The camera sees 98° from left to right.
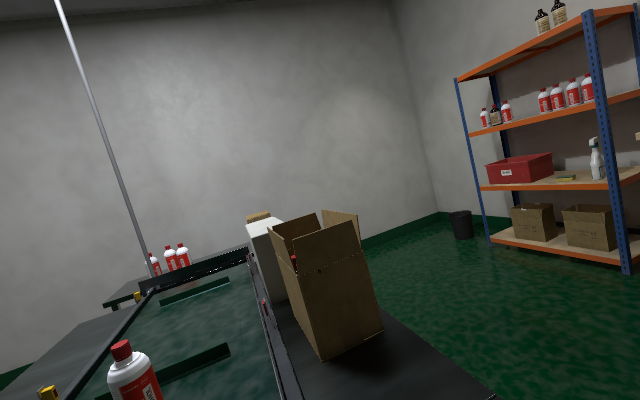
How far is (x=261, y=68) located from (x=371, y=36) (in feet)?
4.850

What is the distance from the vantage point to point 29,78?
251.3 cm

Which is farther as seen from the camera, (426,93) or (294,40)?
(426,93)

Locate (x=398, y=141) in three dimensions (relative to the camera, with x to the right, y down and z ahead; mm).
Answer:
(1027, -765, 3680)

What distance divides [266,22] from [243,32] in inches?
11.47

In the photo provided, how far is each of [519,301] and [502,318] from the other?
21.9 cm

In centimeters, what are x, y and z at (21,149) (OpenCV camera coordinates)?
(-266.0, -45.0, 250.7)

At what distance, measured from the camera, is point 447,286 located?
219.4 centimetres

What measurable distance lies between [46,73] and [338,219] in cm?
333.9

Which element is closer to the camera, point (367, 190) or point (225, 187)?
point (225, 187)

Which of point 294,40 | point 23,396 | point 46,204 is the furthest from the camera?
point 294,40

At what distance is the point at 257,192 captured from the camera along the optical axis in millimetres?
3145

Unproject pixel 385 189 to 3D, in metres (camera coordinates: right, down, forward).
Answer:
(0.847, -0.136, 3.638)

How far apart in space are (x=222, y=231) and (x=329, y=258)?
2683mm

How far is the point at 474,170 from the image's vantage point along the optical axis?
258.8 centimetres

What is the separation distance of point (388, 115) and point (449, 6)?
1.243 m

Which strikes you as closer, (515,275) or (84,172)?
(515,275)

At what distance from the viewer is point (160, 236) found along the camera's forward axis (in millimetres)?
2860

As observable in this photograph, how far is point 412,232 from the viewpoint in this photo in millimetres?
3752

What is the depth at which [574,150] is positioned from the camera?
2.219 meters

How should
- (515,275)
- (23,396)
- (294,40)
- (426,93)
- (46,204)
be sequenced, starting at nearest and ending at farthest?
(23,396) → (515,275) → (46,204) → (294,40) → (426,93)

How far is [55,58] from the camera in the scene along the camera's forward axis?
8.419 feet

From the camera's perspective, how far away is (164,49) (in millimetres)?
2832
